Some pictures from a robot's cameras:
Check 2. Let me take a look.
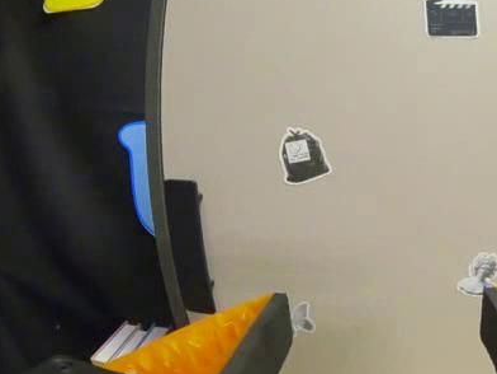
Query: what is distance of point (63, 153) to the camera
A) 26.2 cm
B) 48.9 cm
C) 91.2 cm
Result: C
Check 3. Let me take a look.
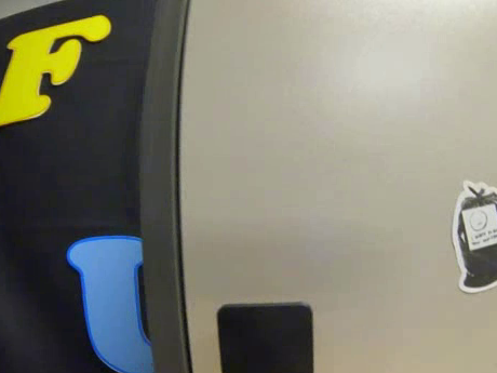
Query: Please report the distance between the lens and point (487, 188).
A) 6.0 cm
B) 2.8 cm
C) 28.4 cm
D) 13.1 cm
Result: D
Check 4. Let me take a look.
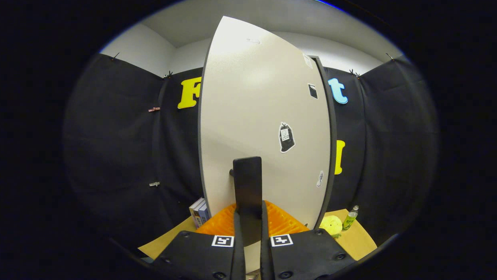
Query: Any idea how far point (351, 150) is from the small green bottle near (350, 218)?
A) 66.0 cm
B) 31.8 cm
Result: A
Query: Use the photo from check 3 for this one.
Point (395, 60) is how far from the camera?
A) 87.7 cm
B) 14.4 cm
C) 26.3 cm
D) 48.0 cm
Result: B
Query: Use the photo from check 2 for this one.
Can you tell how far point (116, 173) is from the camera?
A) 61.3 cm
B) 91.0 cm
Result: B
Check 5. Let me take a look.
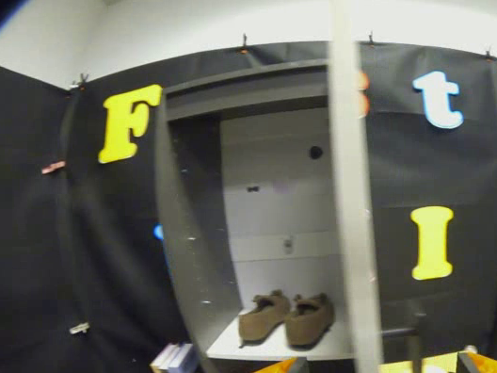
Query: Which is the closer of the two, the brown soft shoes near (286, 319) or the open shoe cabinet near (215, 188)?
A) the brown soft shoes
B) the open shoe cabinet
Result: A
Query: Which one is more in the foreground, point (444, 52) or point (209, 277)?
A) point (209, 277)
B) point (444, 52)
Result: A
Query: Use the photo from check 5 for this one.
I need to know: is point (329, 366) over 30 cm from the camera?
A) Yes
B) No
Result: A
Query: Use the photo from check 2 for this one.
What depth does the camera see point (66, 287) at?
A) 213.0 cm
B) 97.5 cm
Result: B
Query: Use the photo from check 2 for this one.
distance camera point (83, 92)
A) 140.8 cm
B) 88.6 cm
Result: B
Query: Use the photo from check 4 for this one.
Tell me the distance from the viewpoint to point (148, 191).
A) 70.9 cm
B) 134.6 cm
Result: A
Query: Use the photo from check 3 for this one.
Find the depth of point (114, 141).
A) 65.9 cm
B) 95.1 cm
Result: A
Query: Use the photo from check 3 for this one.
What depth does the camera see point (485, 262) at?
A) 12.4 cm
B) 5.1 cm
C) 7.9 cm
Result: A
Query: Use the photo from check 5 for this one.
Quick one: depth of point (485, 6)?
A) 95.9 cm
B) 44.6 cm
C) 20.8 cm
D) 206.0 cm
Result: A
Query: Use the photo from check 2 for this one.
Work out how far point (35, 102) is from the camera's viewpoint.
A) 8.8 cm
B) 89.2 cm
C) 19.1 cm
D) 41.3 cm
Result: B
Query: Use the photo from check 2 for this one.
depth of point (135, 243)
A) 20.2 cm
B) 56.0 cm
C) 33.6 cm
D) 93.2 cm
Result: D
